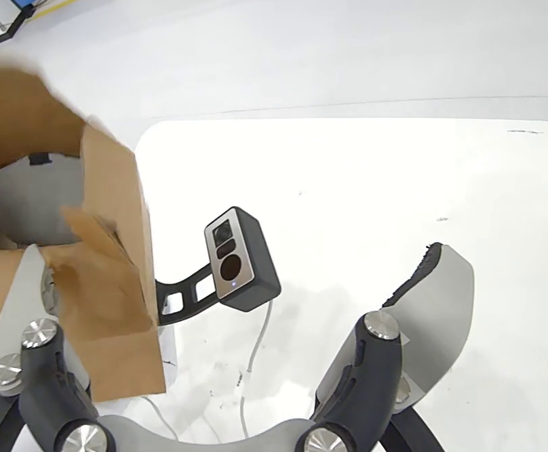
[INFO] the carton seen at 9,130 depth (from camera) (centimeters): 11.3
[INFO] nearest pick (the point at 348,234, the point at 187,31): point at 348,234
[INFO] Euclidean distance the point at 348,234 to the carton seen at 9,130 (centimeters): 39.0
[INFO] range to the point at 358,305 (centimeters): 40.5
[INFO] nearer of the point at 348,125 and the point at 542,223: point at 542,223
